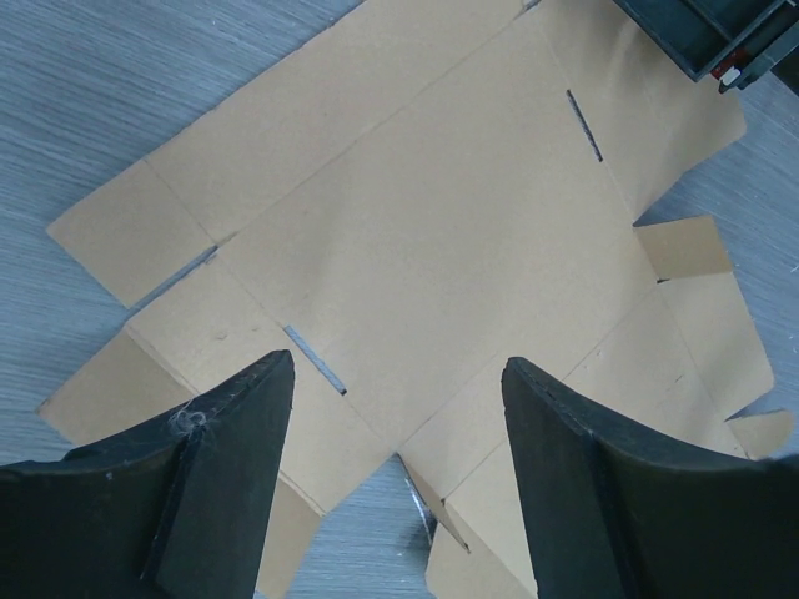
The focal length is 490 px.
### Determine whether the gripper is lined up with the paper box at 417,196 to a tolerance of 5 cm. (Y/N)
N

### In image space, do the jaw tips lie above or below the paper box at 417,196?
below

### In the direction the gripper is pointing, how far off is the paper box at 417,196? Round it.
17 cm

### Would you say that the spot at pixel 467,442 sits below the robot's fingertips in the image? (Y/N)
Y

